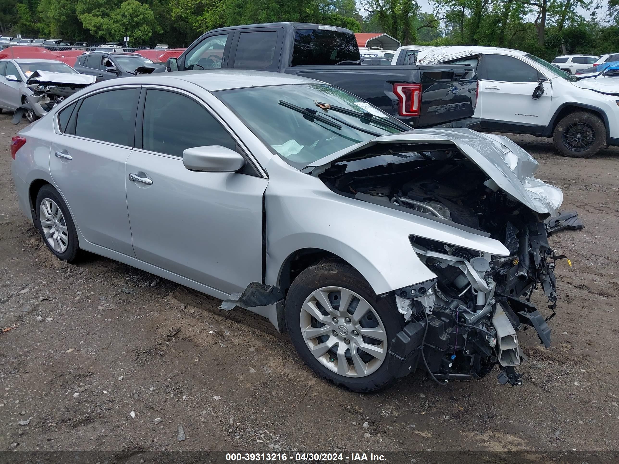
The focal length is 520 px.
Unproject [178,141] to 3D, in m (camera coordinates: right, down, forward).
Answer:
(-0.93, -0.64, 3.65)

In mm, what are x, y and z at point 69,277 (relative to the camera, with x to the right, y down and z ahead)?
(-2163, 408, 4645)

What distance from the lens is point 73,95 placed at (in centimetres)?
461

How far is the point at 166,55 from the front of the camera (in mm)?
24750

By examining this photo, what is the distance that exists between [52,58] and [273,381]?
25.8 meters

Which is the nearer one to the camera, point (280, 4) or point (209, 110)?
point (209, 110)

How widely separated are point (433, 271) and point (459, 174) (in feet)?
3.48

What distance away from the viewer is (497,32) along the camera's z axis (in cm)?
3666

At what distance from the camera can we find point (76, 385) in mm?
3146

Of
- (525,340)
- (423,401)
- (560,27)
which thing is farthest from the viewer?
(560,27)

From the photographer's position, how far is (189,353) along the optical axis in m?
3.49

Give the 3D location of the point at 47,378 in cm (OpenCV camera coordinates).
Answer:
(-164, 91, 322)

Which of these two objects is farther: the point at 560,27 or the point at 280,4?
the point at 560,27

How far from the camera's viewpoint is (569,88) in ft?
30.4

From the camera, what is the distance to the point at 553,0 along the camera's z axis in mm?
36812

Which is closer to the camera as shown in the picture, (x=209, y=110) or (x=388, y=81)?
(x=209, y=110)

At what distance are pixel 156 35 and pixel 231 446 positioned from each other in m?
64.3

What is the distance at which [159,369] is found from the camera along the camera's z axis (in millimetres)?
3316

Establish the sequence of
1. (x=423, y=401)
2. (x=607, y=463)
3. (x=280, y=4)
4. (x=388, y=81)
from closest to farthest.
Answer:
(x=607, y=463) → (x=423, y=401) → (x=388, y=81) → (x=280, y=4)

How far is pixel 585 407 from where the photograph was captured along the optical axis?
293 centimetres

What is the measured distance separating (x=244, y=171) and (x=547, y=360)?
7.61ft

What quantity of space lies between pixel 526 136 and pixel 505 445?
11.0 metres

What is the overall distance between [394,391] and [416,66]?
170 inches
